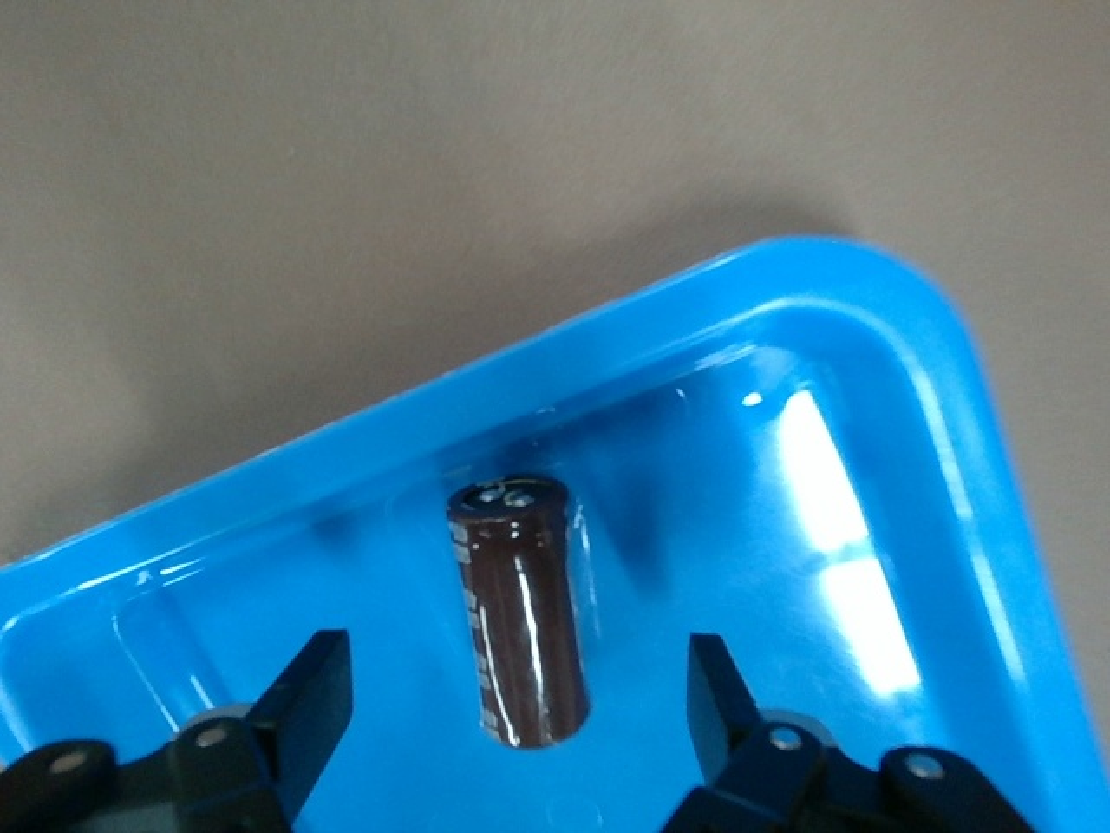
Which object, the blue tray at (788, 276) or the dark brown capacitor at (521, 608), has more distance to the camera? dark brown capacitor
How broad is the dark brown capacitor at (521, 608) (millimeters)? 24
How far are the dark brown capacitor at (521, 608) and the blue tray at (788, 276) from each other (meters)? 0.09
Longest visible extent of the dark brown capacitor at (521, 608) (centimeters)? 6
